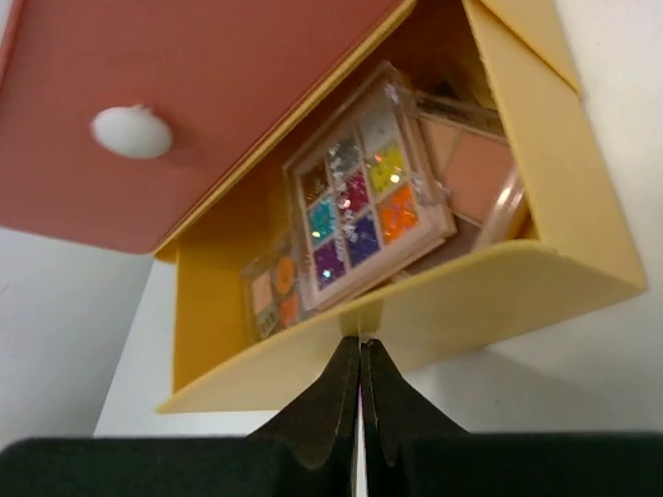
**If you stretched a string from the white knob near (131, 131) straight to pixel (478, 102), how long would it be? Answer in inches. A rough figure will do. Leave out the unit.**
5

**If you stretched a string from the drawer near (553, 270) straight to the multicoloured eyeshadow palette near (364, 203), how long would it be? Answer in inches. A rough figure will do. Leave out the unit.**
4

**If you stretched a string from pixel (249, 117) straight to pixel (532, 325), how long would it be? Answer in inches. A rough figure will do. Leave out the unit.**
4

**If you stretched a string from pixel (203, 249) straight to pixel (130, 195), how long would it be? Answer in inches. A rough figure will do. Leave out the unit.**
3

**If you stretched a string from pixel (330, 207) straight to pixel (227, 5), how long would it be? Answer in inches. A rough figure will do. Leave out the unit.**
3

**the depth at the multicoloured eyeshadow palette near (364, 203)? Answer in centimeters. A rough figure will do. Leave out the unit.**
18

